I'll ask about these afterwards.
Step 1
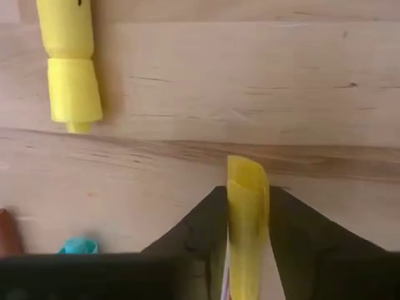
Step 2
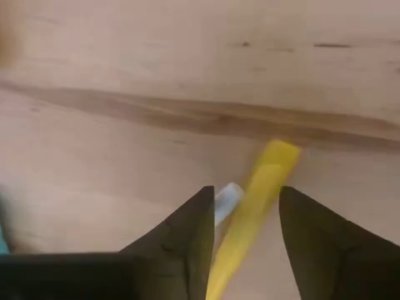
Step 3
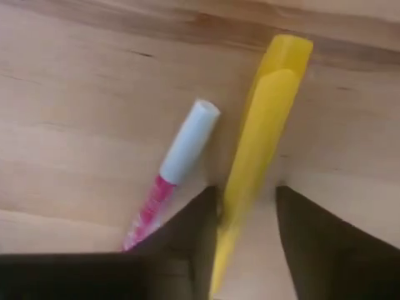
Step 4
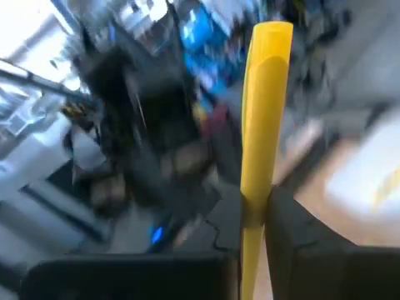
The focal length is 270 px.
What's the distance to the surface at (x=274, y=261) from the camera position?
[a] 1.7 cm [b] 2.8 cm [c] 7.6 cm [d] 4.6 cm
[c]

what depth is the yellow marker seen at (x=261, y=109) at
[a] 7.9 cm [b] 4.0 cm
[a]

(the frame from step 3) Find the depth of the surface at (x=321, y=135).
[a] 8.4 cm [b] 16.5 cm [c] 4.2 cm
[a]

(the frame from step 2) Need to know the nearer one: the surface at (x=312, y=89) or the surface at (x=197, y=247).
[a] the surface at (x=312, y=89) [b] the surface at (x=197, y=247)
[b]

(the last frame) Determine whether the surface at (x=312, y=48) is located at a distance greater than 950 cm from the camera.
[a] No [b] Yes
[a]

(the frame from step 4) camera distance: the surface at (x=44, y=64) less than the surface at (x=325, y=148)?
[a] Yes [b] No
[b]

